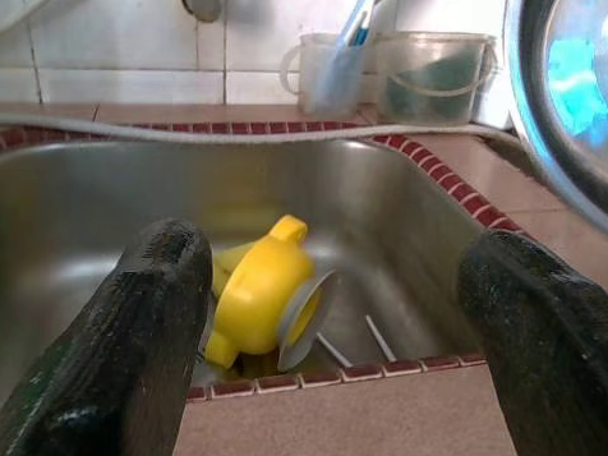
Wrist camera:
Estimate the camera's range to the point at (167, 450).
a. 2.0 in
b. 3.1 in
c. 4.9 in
b.

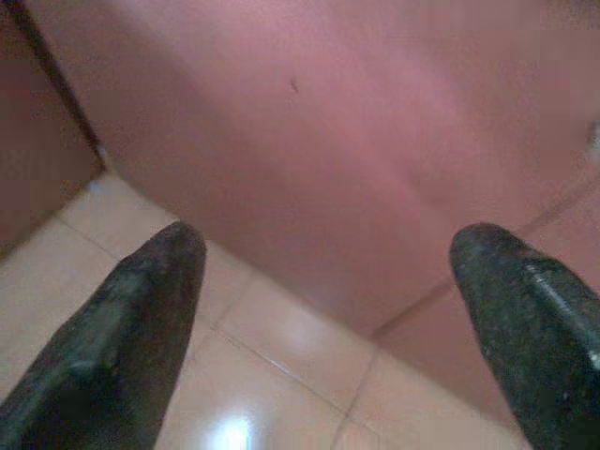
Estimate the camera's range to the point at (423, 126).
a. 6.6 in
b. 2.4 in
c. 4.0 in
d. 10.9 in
d.

